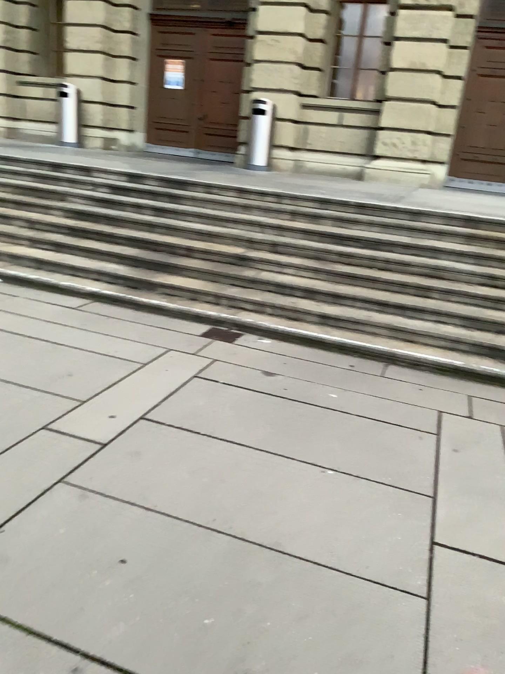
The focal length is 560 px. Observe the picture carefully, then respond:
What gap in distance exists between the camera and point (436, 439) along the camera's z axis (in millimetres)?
3447

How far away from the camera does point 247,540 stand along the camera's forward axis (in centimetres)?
237

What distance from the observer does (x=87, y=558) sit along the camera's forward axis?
7.07 ft

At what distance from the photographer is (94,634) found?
1830 mm

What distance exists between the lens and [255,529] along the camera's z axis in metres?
2.44

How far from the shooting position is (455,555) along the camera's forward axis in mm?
2389

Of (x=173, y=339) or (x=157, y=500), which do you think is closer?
(x=157, y=500)

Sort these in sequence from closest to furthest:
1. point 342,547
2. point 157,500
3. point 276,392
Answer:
point 342,547, point 157,500, point 276,392

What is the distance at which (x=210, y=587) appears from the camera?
2086 millimetres

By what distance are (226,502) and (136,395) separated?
124 cm

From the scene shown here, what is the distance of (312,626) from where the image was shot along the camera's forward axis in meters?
1.96

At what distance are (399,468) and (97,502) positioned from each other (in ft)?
5.26

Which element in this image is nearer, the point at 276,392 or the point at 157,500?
the point at 157,500

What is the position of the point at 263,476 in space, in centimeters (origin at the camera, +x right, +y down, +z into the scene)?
(6, 75, 286)

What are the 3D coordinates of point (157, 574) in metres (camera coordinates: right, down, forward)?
(-0.36, 0.93, 2.12)

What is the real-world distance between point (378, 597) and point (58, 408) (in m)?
2.10

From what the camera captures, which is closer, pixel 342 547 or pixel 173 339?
pixel 342 547

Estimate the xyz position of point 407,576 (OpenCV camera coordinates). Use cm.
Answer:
(63, 99, 224)

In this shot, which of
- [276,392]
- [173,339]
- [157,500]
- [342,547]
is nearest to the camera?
[342,547]

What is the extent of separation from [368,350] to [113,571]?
3216 millimetres

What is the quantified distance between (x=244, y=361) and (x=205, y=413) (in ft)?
3.31

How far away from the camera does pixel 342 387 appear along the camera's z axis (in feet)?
13.5

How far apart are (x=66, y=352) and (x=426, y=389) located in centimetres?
273
